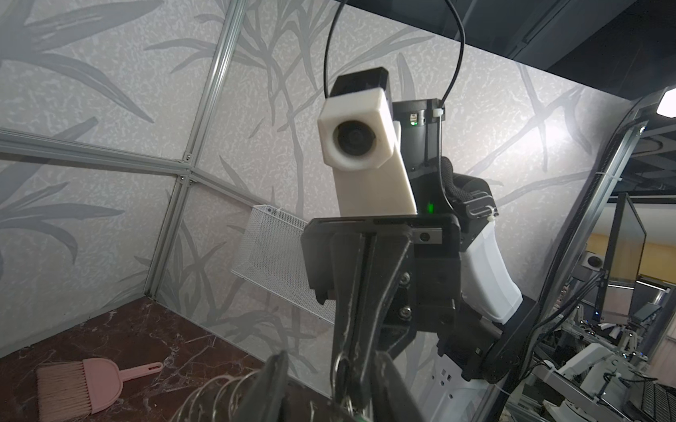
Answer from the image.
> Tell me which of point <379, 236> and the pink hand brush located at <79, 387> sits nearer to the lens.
Point <379, 236>, by the look of it.
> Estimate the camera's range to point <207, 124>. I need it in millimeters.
Estimated at 800 mm.
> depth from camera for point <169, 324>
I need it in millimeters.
It's 720 mm away.
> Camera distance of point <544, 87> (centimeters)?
Maybe 68.9 cm.
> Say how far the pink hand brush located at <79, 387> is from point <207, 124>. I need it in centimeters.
I'd say 64.5 cm.
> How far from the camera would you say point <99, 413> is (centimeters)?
Approximately 45.6 cm.
